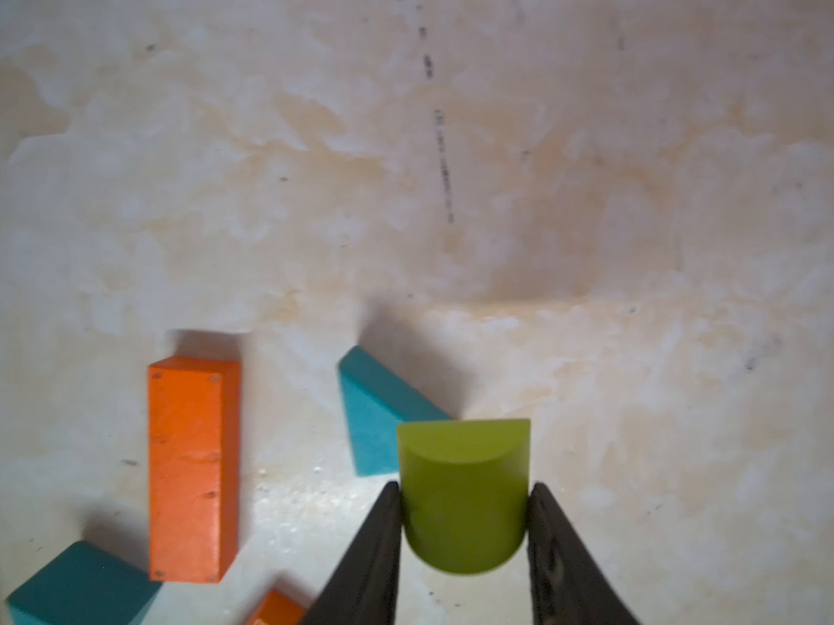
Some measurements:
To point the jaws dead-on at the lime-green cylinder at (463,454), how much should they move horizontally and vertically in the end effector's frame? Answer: Right by 0 centimeters; up by 2 centimeters
